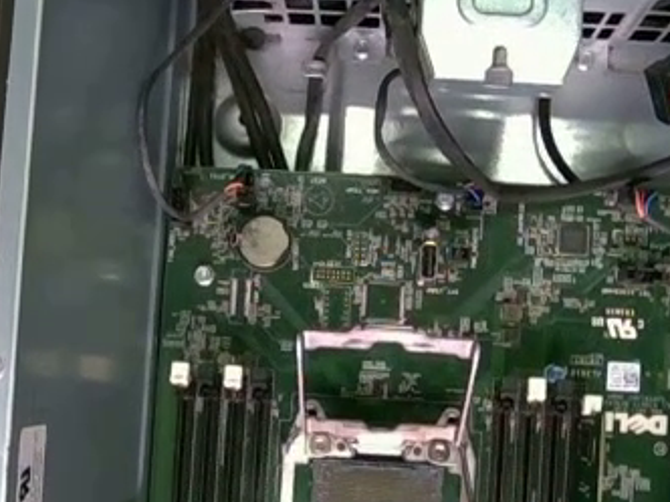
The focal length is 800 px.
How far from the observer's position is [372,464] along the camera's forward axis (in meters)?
0.30

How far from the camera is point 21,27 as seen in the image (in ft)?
0.60

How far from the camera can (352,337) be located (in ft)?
0.86

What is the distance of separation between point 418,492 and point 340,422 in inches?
1.64

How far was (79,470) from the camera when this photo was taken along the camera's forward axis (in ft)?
0.80

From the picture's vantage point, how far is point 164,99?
12.71 inches

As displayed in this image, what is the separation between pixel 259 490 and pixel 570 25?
0.20m

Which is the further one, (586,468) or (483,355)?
(483,355)

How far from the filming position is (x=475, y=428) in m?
0.31

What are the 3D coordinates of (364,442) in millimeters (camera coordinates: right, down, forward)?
(11, 74, 304)

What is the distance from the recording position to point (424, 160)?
340mm

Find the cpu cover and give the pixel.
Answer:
[390, 339]

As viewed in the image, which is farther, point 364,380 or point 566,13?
point 364,380

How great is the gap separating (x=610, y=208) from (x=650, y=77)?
0.06 m

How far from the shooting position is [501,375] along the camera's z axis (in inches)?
12.27

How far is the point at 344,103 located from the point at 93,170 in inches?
5.18

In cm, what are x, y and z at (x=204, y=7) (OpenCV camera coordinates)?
(-5.2, -9.7, 33.5)

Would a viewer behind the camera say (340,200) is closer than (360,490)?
No
